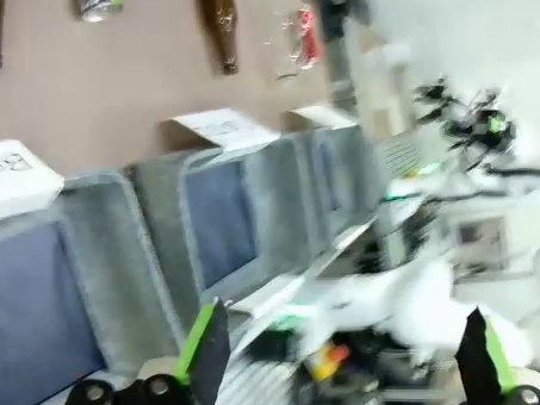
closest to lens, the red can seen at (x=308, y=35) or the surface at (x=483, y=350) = surface at (x=483, y=350)
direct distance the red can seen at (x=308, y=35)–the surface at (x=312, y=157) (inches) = 14.6
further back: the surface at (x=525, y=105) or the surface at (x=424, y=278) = surface at (x=525, y=105)
